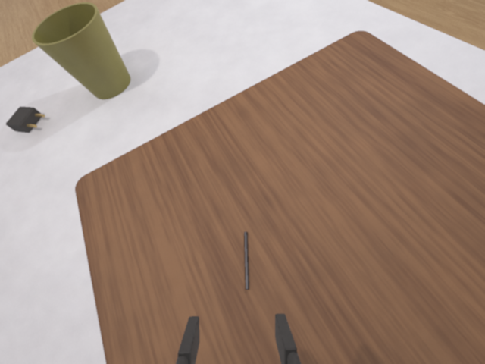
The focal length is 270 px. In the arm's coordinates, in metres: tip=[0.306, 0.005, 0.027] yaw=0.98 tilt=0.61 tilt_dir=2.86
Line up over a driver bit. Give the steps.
Driver bit: pixel (246, 261)
Spot straight below the gripper: (261, 331)
Error right in the image ≈ -0.009 m
Error up in the image ≈ 0.052 m
Image right, in the arm's axes = (cos(yaw), sin(yaw)) = (cos(0.98), sin(0.98)) = (0.557, 0.830)
Image up, in the arm's axes = (-sin(yaw), cos(yaw)) = (-0.830, 0.557)
Move = error right × image right + error up × image up = -0.009 × (0.557, 0.830) + 0.052 × (-0.830, 0.557) = (-0.048, 0.021) m
New position = tip + move = (0.306, 0.005) + (-0.048, 0.021) = (0.258, 0.026) m
Length of the move = √((-0.048)² + 0.021²) = 0.052 m
Lined up already (within 0.02 m)? 0.052 ≥ 0.02, so no
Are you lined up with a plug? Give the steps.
Plug: pixel (24, 119)
Spot straight below the gripper: (261, 331)
Error right in the image ≈ -0.309 m
Error up in the image ≈ 0.265 m
Image right, in the arm's axes = (cos(yaw), sin(yaw)) = (cos(0.98), sin(0.98)) = (0.557, 0.830)
Image up, in the arm's axes = (-sin(yaw), cos(yaw)) = (-0.830, 0.557)
Move = error right × image right + error up × image up = -0.309 × (0.557, 0.830) + 0.265 × (-0.830, 0.557) = (-0.392, -0.109) m
New position = tip + move = (0.306, 0.005) + (-0.392, -0.109) = (-0.086, -0.104) m
Length of the move = √((-0.392)² + (-0.109)²) = 0.407 m
Lined up (within 0.02 m)? 0.407 ≥ 0.02, so no
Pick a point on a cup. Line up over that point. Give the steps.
Cup: pixel (84, 48)
Spot straight below the gripper: (261, 331)
Error right in the image ≈ -0.177 m
Error up in the image ≈ 0.292 m
Image right, in the arm's axes = (cos(yaw), sin(yaw)) = (cos(0.98), sin(0.98)) = (0.557, 0.830)
Image up, in the arm's axes = (-sin(yaw), cos(yaw)) = (-0.830, 0.557)
Move = error right × image right + error up × image up = -0.177 × (0.557, 0.830) + 0.292 × (-0.830, 0.557) = (-0.341, 0.016) m
New position = tip + move = (0.306, 0.005) + (-0.341, 0.016) = (-0.035, 0.021) m
Length of the move = √((-0.341)² + 0.016²) = 0.341 m
Lined up already (within 0.02 m)? 0.341 ≥ 0.02, so no
